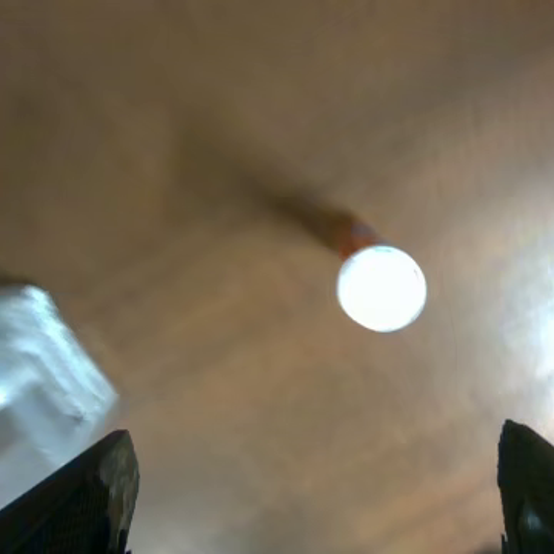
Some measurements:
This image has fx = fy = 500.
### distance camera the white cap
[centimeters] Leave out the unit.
20.9

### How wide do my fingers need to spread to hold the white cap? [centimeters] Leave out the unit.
3.7

